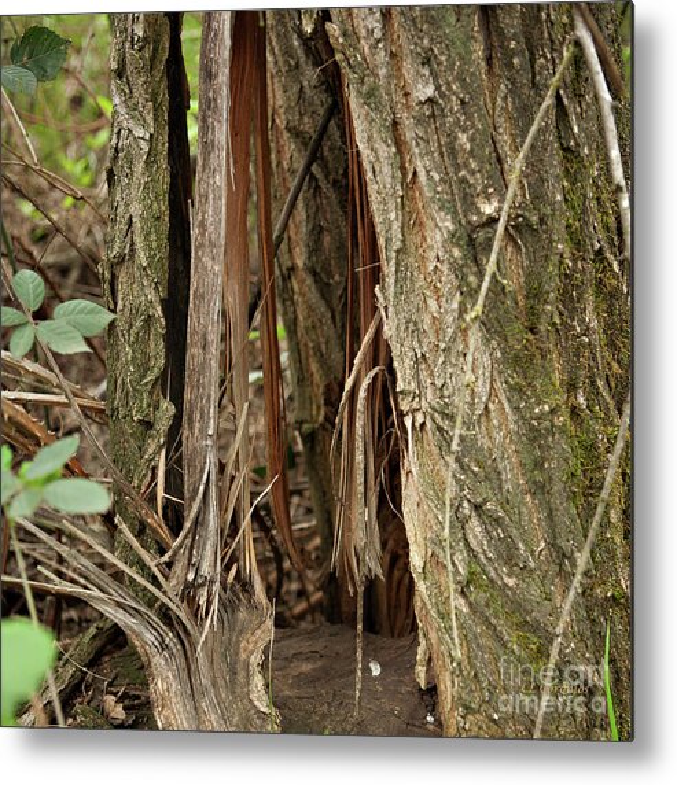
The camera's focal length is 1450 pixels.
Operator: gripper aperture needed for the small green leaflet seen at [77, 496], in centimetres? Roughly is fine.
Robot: 3
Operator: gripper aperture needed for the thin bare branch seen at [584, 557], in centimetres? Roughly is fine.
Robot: 1
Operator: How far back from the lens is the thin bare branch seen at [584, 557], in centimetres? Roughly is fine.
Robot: 120
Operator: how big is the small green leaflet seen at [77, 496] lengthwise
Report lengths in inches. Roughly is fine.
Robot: 2
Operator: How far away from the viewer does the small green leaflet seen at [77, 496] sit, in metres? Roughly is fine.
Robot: 1.05
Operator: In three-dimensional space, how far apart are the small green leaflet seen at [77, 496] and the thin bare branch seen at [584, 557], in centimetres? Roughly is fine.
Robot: 43
